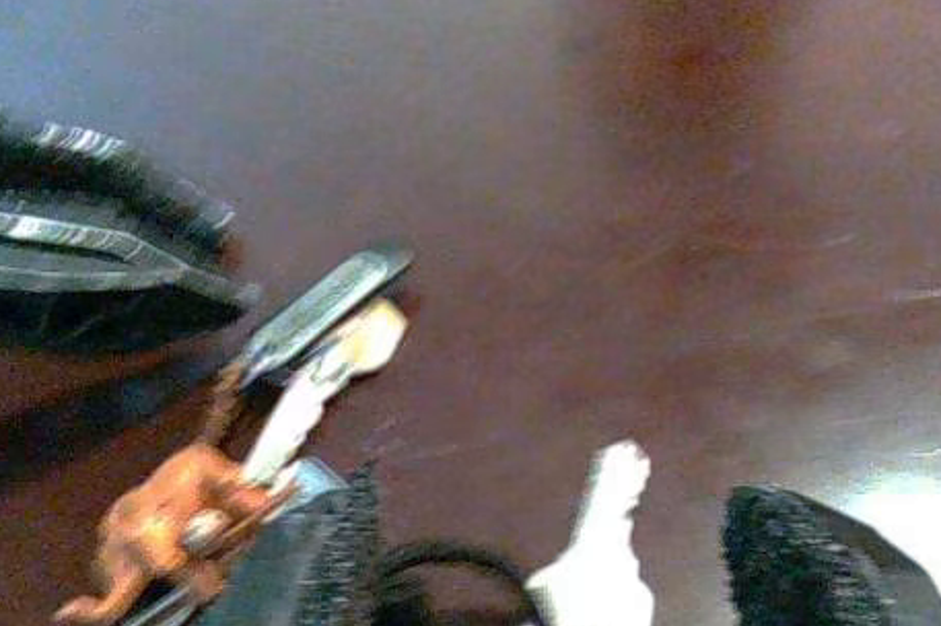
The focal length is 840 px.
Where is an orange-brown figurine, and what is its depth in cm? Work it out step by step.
Location: (145, 526)
Opposite edges: (112, 622), (228, 459)
Apparent size = √((228 - 112)² + (622 - 459)²) = 200 px
Actual size ≈ 3.5 cm
Distance = focal length × actual size / apparent size = 840 × 3.5 / 200 = 14.7 cm
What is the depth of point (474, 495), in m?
0.156
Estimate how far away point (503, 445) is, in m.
0.162
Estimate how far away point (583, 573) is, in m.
0.142
